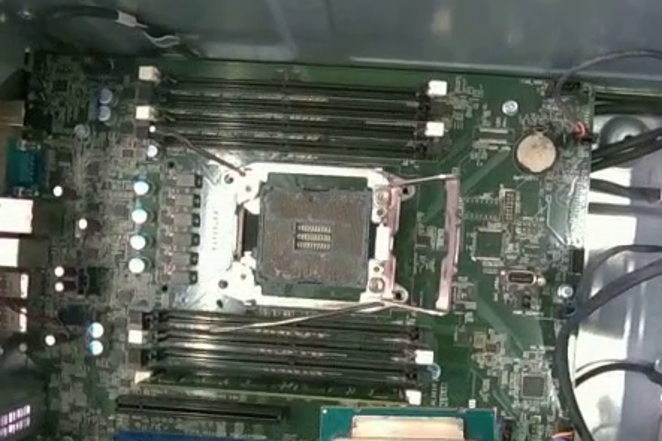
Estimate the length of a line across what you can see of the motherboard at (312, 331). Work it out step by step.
True size ≈ 27.9 cm
Edge pixels: (29, 317), (550, 343)
Size in pixels = √((550 − 29)² + (343 − 317)²) = 522 px
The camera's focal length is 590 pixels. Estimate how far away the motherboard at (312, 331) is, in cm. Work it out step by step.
Distance from the camera = focal length × true size / size in pixels = 590 × 27.9 / 522 = 31.5 cm
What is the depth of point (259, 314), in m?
0.32
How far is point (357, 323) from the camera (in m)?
0.32
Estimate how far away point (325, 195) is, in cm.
31.3
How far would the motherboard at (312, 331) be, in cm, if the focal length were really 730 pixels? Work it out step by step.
Distance from the camera = focal length × true size / size in pixels = 730 × 27.9 / 522 = 39.0 cm
